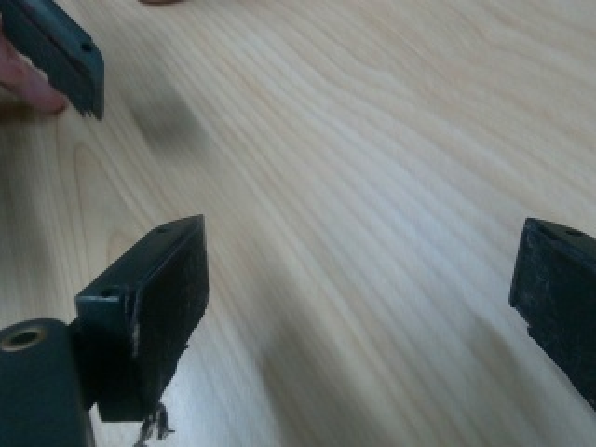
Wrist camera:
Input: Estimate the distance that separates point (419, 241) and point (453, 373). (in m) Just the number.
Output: 0.042
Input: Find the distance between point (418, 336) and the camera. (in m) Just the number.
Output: 0.114
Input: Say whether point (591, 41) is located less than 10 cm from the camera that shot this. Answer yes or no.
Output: No
